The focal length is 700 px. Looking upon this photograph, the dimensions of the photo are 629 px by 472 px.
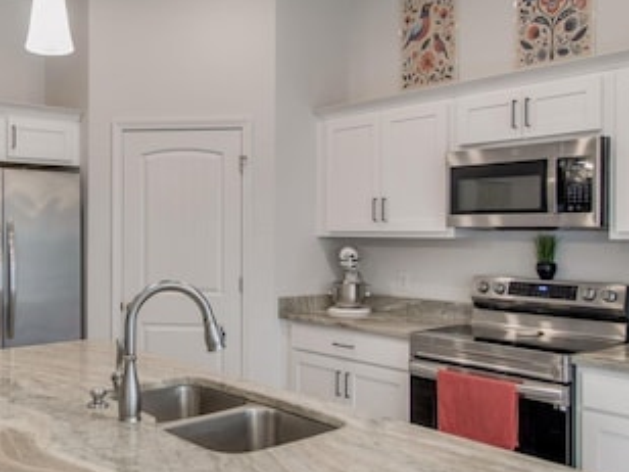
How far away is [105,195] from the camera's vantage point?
3900mm

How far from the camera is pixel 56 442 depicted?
1.42 m

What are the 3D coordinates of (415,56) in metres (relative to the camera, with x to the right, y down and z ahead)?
(0.55, -1.02, 4.19)

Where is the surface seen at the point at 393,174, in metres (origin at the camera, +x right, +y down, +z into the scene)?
(0.40, -0.32, 3.87)

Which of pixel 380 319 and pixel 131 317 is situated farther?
pixel 380 319

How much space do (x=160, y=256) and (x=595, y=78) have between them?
231 centimetres

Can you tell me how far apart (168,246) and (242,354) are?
0.75 meters

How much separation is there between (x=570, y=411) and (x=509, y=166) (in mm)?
1142

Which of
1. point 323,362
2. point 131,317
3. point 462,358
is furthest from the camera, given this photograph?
point 323,362

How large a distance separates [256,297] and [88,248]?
101 cm

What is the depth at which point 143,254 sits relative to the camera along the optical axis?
12.9 feet

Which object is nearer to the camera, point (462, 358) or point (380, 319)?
point (462, 358)

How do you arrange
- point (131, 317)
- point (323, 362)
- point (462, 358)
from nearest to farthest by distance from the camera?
1. point (131, 317)
2. point (462, 358)
3. point (323, 362)

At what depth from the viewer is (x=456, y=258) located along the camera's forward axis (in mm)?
3971

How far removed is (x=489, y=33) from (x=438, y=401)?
1.94m

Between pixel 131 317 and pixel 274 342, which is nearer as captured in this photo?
pixel 131 317

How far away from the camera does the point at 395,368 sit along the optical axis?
11.4 feet

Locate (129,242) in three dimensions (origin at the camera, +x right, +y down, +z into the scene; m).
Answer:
(-1.06, 0.03, 3.91)

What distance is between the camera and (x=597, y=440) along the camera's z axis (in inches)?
110

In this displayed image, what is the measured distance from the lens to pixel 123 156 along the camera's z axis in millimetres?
3925

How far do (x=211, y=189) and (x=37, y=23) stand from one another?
2.04 metres

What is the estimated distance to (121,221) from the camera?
3904 mm

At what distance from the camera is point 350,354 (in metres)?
3.69
